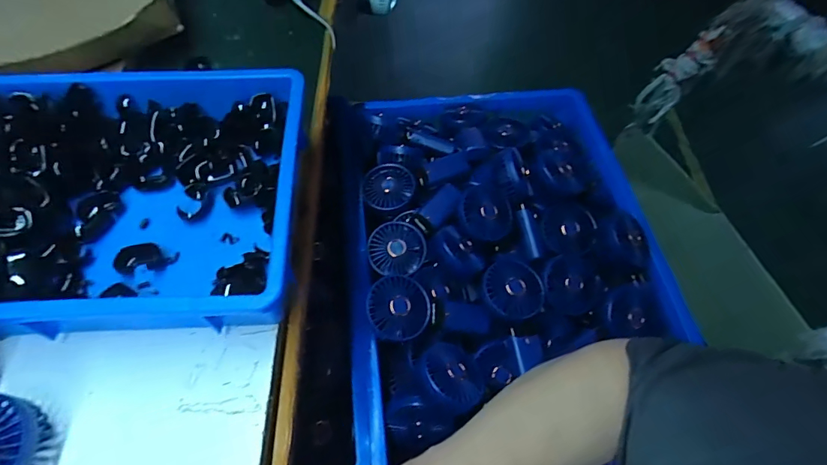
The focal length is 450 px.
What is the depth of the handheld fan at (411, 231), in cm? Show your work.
Opposite edges: (368, 255), (460, 198)
Physical span ≈ 16.6 cm
Apparent span = √((460 − 368)² + (255 − 198)²) = 108 px
Distance = focal length × physical span ÷ apparent span = 450 × 16.6 ÷ 108 = 69.2 cm
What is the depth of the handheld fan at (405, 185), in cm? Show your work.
Opposite edges: (361, 194), (470, 167)
Physical span ≈ 18.6 cm
Apparent span = √((470 − 361)² + (194 − 167)²) = 112 px
Distance = focal length × physical span ÷ apparent span = 450 × 18.6 ÷ 112 = 74.7 cm
